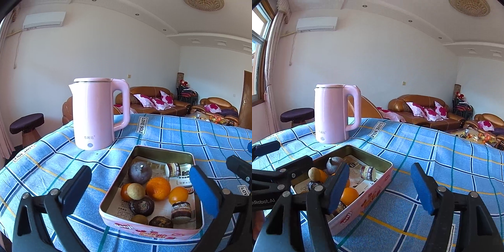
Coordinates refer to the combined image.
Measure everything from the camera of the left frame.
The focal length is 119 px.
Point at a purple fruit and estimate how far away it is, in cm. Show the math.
Position in the image: (139, 173)
Opposite edges: (128, 170), (152, 175)
Size in the image = sqrt((152 - 128)^2 + (175 - 170)^2) = 25 px
True size: about 4.8 cm
Depth = focal length * true size / size in the image = 119 * 4.8 / 25 = 22.8 cm
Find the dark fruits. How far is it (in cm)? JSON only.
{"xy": [142, 206], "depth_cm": 16.4}
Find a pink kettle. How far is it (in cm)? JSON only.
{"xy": [98, 114], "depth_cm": 32.6}
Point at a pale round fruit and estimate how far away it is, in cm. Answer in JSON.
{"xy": [136, 191], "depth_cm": 16.7}
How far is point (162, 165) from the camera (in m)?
0.298
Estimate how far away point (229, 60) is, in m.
2.677
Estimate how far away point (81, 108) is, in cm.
30.4
